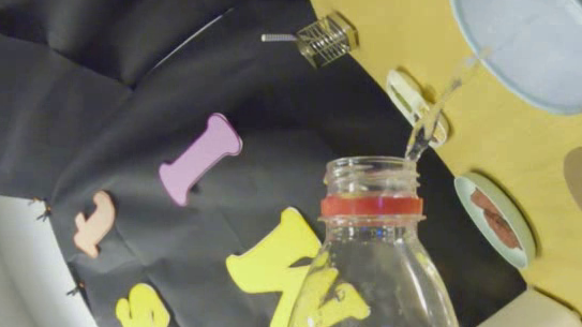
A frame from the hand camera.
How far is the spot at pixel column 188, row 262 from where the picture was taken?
100 cm
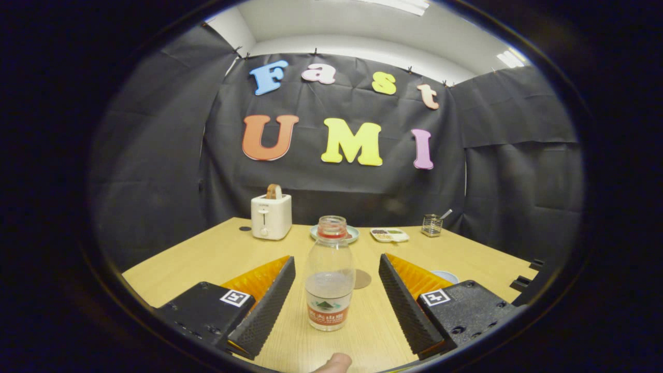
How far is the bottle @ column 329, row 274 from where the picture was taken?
16 cm
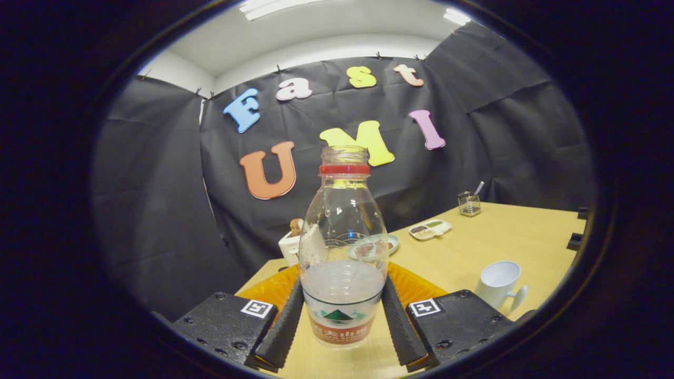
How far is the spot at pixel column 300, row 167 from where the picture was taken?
85 cm
